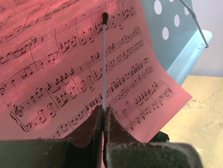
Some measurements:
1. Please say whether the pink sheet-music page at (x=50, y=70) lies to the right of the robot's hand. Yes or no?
No
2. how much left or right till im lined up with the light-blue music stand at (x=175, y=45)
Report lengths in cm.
With respect to the gripper tips, the lateral displacement of the light-blue music stand at (x=175, y=45) is 11.9 centimetres right.
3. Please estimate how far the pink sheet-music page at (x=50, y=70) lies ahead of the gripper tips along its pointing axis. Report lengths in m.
The along-axis distance from the fingertips to the pink sheet-music page at (x=50, y=70) works out to 0.020 metres.
